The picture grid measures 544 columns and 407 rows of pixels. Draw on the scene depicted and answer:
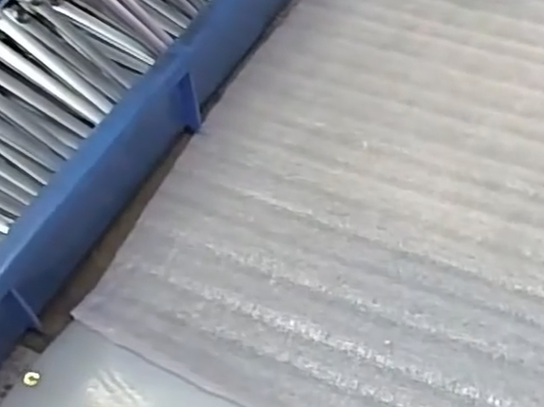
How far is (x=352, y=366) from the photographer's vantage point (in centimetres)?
35.9

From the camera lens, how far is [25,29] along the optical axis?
0.367 meters

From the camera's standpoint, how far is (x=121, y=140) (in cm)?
36.1

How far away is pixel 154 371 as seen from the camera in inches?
14.16

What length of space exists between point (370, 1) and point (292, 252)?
21.7cm

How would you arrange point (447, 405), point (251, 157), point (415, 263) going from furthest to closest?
1. point (251, 157)
2. point (415, 263)
3. point (447, 405)

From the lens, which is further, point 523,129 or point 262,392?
point 523,129

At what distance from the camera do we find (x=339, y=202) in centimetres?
41.5

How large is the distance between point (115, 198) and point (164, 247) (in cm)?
3.9

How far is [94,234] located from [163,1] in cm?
14.5

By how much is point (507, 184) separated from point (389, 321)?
0.117 m

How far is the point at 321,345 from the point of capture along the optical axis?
366mm

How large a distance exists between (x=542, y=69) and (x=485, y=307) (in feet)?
0.603

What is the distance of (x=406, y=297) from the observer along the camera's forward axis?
377mm

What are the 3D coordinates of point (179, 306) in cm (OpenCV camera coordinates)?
(-4.9, 5.5, 38.1)

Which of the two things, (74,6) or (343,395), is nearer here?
(343,395)

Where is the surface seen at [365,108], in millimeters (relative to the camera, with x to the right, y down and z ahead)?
(61, -62, 450)

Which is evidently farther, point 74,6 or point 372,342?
point 74,6

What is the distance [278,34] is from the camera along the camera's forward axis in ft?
1.601

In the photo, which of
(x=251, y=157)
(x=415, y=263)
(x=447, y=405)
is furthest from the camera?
(x=251, y=157)

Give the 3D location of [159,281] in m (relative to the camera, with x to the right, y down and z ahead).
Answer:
(-0.061, 0.042, 0.391)

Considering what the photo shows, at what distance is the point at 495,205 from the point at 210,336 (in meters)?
0.181

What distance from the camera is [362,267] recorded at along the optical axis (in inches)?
15.26
